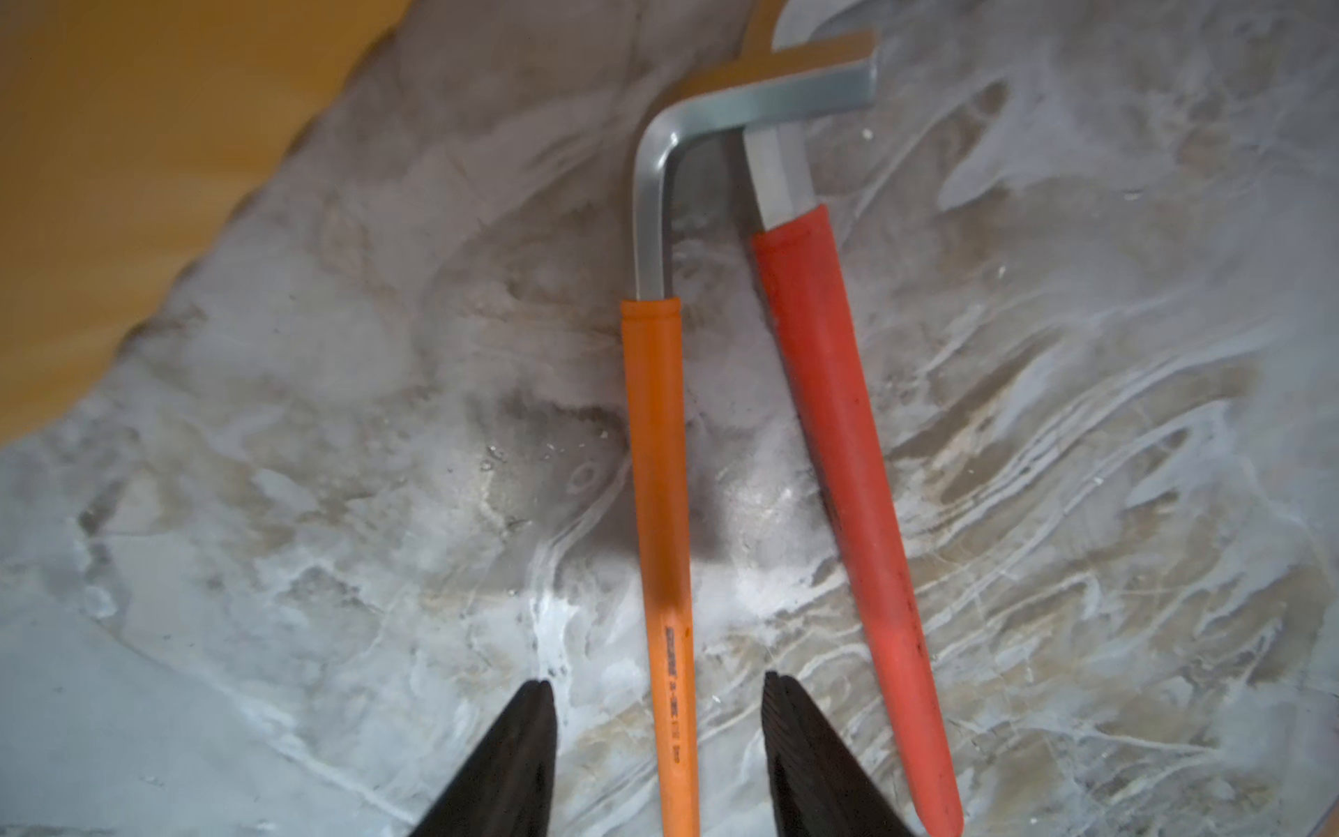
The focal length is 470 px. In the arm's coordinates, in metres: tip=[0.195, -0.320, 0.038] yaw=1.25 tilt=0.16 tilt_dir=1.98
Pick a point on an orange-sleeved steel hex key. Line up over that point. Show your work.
Orange-sleeved steel hex key: pixel (769, 88)
Spot straight below the gripper: (653, 631)
Offset right in the picture: about 0.018 m
Offset up in the picture: about 0.102 m
Picture right, in the arm's axes = (cos(yaw), sin(yaw)) = (cos(1.25), sin(1.25)) = (0.315, 0.949)
Picture up, in the arm's axes = (-sin(yaw), cos(yaw)) = (-0.949, 0.315)
Move = offset right * picture right + offset up * picture up = 0.018 * (0.315, 0.949) + 0.102 * (-0.949, 0.315) = (-0.091, 0.049) m
Goal = tip + move = (0.195, -0.320) + (-0.091, 0.049) = (0.104, -0.271) m
Length of the move = sqrt((-0.091)^2 + 0.049^2) = 0.103 m
Lined up before the move (within 0.02 m)? 0.103 >= 0.02, so no
